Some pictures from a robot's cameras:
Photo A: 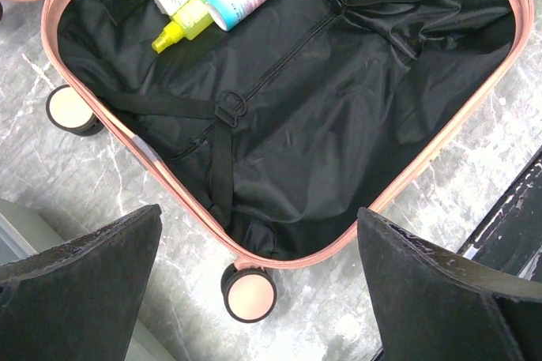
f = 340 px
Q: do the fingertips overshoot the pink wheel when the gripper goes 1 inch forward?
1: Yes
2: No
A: 2: No
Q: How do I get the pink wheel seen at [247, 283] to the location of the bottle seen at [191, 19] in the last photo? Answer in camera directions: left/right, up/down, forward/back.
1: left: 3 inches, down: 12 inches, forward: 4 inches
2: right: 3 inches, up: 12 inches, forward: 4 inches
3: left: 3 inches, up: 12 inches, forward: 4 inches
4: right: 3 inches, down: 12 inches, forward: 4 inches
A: 3: left: 3 inches, up: 12 inches, forward: 4 inches
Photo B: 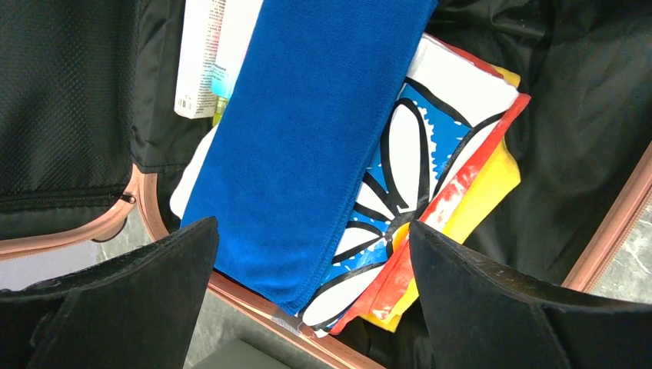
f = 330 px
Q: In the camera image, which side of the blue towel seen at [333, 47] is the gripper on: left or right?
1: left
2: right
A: 1: left
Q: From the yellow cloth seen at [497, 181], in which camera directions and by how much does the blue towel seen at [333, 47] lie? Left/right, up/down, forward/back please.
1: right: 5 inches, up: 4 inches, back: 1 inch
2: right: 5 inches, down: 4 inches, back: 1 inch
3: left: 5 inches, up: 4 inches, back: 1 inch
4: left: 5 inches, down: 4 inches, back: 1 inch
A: 3: left: 5 inches, up: 4 inches, back: 1 inch
